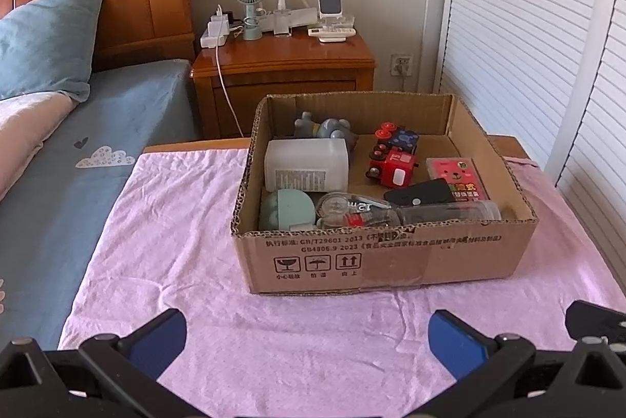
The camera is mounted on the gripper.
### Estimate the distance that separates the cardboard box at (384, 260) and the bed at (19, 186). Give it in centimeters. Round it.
roughly 70 cm

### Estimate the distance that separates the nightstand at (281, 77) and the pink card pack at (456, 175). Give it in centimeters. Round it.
roughly 65 cm

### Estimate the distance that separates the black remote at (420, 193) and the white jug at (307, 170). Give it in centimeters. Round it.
roughly 12 cm

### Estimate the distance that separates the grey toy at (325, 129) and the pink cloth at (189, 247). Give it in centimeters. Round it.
roughly 20 cm

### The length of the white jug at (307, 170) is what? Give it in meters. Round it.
roughly 0.08 m

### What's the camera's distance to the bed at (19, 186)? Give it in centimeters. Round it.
roughly 60 cm

